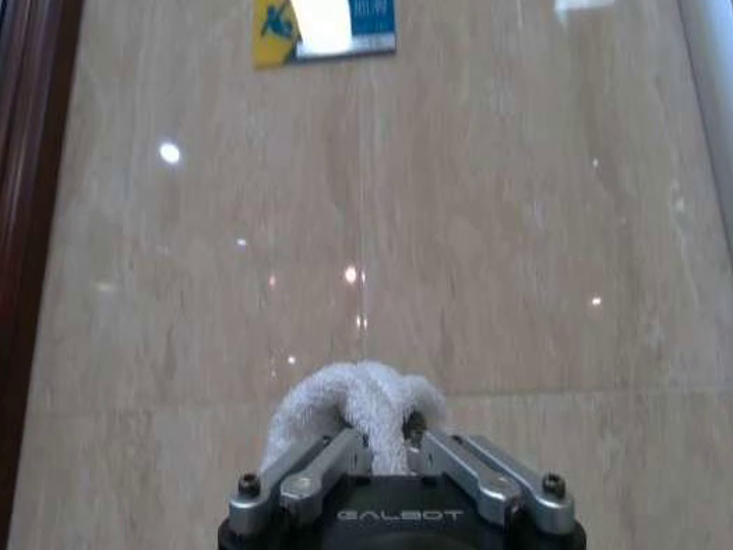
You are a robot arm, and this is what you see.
point 14,28 range from camera	38 cm
point 633,2 to point 14,28 dist	50 cm
nearest pick (point 640,528, point 633,2)	Point 640,528
range to point 53,466	31 cm
dist point 640,528 to point 30,117	48 cm
range to point 673,129	32 cm
point 286,179 camera range	34 cm
estimated depth of point 30,117	36 cm
